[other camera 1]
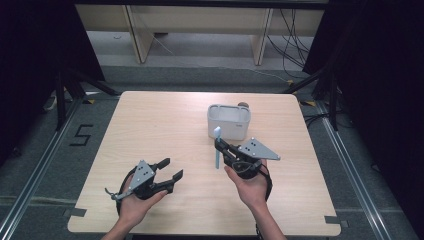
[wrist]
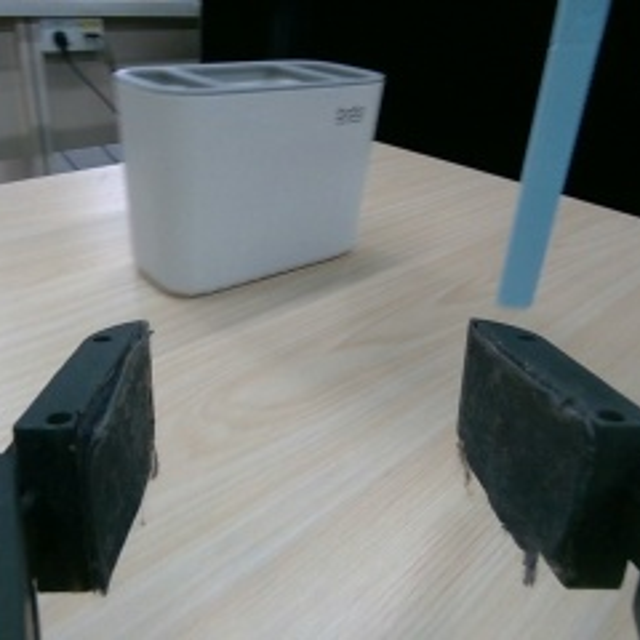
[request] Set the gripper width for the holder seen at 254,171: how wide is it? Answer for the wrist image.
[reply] 5.7 in
